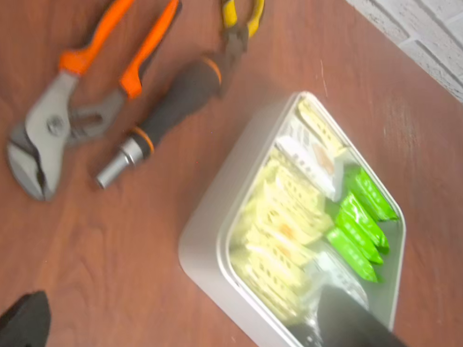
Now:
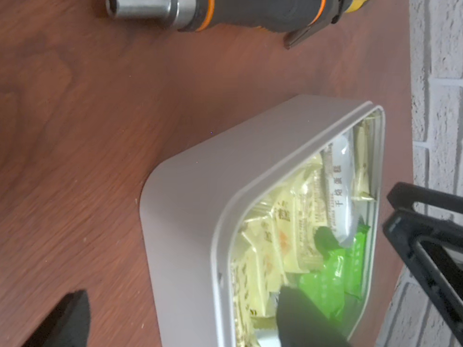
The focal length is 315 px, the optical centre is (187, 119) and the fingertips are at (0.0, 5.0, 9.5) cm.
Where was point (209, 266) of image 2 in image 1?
[227, 282]
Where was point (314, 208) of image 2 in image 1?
[300, 188]
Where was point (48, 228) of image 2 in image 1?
[138, 317]
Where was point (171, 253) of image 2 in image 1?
[212, 285]
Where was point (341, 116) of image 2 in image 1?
[274, 124]
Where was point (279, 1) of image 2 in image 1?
[188, 97]
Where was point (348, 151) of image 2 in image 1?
[299, 135]
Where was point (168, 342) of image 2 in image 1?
[255, 339]
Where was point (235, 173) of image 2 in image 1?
[221, 214]
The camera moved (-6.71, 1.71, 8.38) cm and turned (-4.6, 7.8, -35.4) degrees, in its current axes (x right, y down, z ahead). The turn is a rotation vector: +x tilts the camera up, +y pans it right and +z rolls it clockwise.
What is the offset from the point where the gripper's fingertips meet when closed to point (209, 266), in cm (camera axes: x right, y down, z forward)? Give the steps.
Same point in image 1: (227, 282)
Lens distortion: small, but non-square pixels can throw off triangulation
Depth by eye ~ 12.3 cm
Right of the camera ~ 0.9 cm
Down from the camera ~ 5.4 cm
From the fingertips = (right, down, depth) - fingertips = (0.9, 5.4, 12.3) - (0.0, 5.0, 9.5) = (0.9, 0.4, 2.8) cm
Between the fingers? no
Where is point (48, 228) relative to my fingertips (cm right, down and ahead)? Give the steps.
Same point in image 1: (138, 317)
Lens distortion: small, but non-square pixels can throw off triangulation
Depth by eye ~ 13.3 cm
Right of the camera ~ -5.8 cm
Down from the camera ~ 4.3 cm
From the fingertips = (right, down, depth) - fingertips = (-5.8, 4.3, 13.3) - (0.0, 5.0, 9.5) = (-5.8, -0.7, 3.8) cm
Between the fingers? no
